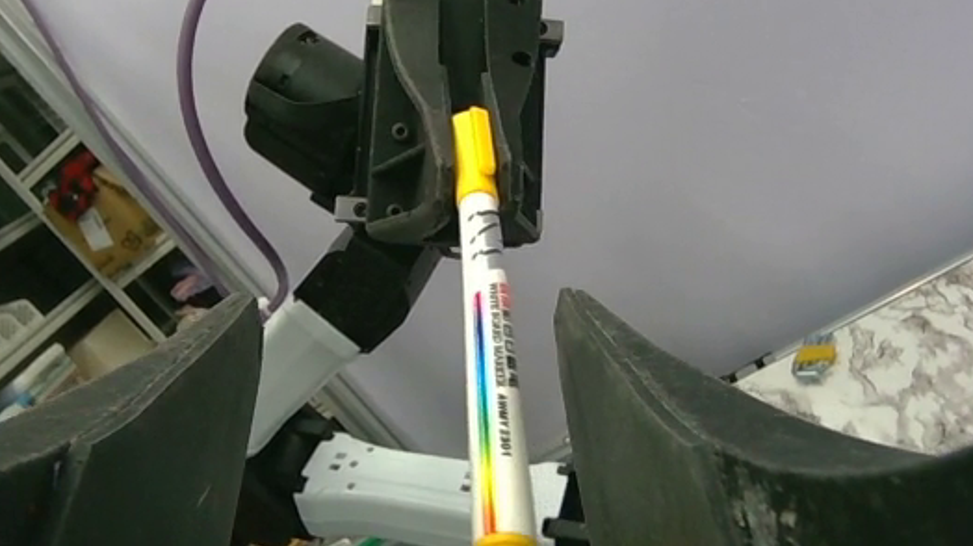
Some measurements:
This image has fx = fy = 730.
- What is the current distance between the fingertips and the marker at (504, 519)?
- 4.7 centimetres
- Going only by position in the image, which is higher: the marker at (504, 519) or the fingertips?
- the fingertips
